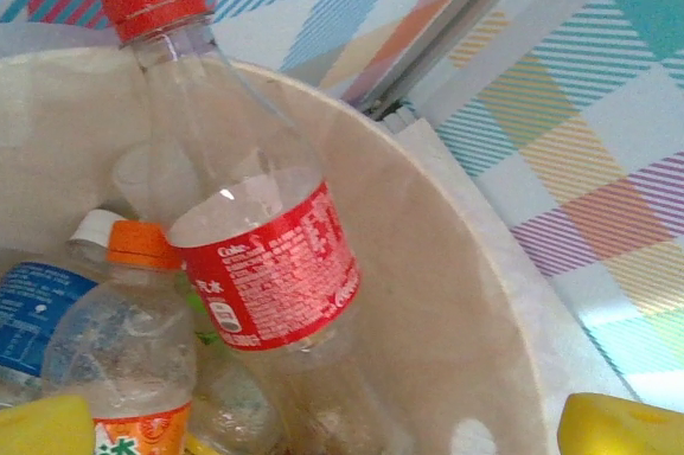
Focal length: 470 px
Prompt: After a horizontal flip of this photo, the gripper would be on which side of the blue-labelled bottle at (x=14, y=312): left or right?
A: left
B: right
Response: A

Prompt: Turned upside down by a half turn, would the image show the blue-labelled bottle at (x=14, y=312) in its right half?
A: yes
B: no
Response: A

